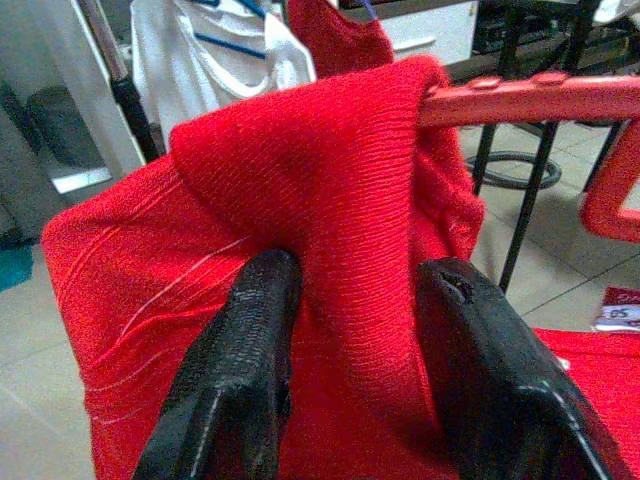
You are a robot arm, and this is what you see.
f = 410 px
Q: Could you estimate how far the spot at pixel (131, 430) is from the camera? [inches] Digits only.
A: 4.5
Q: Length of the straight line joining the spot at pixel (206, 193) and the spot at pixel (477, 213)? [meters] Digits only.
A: 0.069
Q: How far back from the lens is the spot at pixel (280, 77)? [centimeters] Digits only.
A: 46.2
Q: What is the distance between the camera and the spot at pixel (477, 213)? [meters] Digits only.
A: 0.107
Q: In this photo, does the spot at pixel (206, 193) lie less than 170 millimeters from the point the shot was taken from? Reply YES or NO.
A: YES.
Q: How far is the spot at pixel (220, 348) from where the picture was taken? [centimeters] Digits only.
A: 6.3
